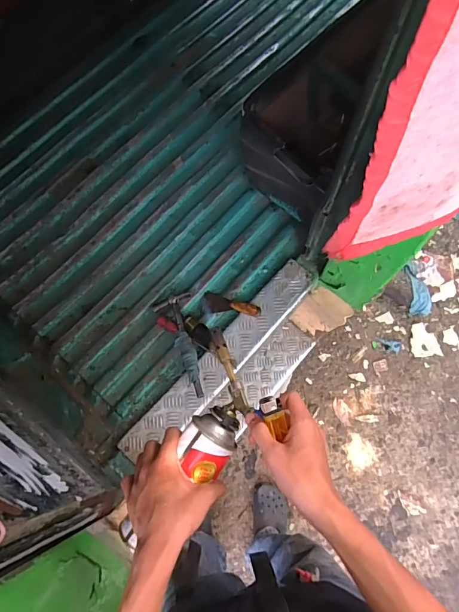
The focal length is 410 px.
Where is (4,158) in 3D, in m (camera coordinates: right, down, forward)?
(-0.595, -0.389, 1.077)

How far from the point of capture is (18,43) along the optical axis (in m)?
0.969

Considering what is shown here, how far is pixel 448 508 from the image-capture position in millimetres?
1231

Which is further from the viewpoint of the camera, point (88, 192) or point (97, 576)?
point (88, 192)

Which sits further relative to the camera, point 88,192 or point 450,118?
point 88,192

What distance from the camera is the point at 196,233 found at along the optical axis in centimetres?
102.6

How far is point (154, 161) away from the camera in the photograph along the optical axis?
3.546 ft

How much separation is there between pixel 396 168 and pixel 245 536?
1.150m

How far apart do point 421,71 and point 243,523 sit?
123.8cm

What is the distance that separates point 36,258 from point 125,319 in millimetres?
278

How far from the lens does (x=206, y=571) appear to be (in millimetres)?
783

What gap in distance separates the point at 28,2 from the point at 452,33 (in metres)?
1.037

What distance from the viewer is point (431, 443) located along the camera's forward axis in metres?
1.289

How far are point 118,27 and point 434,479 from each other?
5.297 ft

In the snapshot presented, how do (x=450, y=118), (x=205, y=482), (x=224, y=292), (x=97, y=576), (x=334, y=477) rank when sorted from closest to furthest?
1. (x=450, y=118)
2. (x=205, y=482)
3. (x=97, y=576)
4. (x=224, y=292)
5. (x=334, y=477)

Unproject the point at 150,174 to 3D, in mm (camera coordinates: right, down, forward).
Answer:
(-207, -345, 1072)

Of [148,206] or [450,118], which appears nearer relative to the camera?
[450,118]

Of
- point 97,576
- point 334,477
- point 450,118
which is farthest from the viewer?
point 334,477

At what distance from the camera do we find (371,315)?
1.441 meters

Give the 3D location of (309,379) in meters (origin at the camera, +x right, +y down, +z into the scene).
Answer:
(0.270, 0.248, 1.368)

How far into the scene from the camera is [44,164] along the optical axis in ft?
3.527

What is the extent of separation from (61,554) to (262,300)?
2.017 feet

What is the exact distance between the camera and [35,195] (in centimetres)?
105.4
